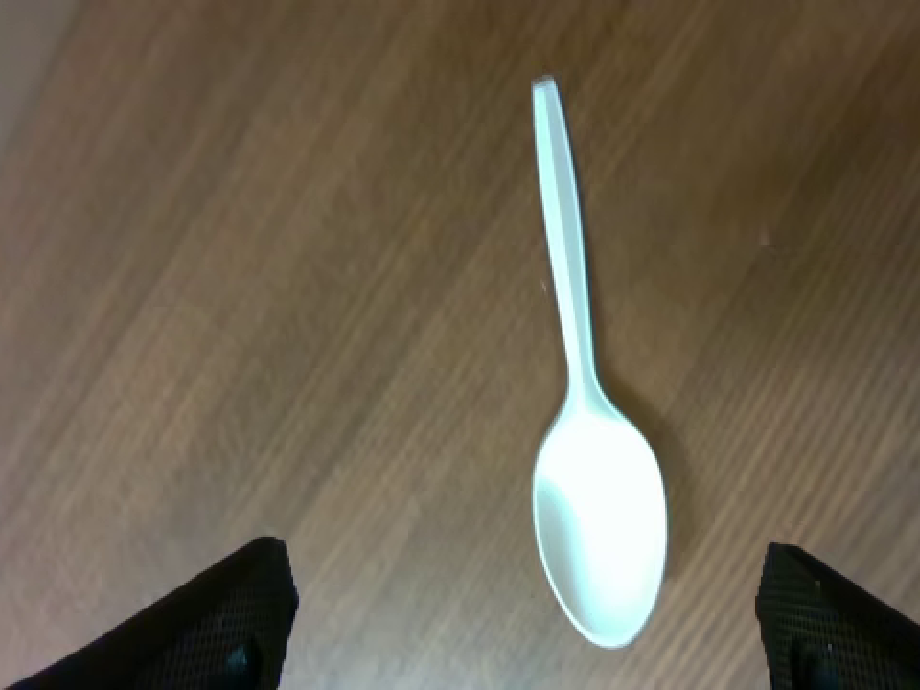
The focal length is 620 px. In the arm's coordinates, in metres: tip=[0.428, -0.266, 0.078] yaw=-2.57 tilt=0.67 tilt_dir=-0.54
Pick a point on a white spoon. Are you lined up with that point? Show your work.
White spoon: at (600, 505)
Where the gripper would land, going straight down: (623, 515)
Error right in the picture ≈ -0.006 m
Error up in the picture ≈ 0.002 m
Picture right, in the arm's axes = (cos(yaw), sin(yaw)) = (cos(-2.57), sin(-2.57)) = (-0.841, -0.541)
Picture up, in the arm's axes = (-sin(yaw), cos(yaw)) = (0.541, -0.841)
Move = error right × picture right + error up × picture up = -0.006 × (-0.841, -0.541) + 0.002 × (0.541, -0.841) = (0.006, 0.002) m
Goal = tip + move = (0.428, -0.266) + (0.006, 0.002) = (0.434, -0.264) m
Distance to move = √(0.006² + 0.002²) = 0.006 m
Lined up (within 0.02 m)? 0.006 < 0.02, so yes
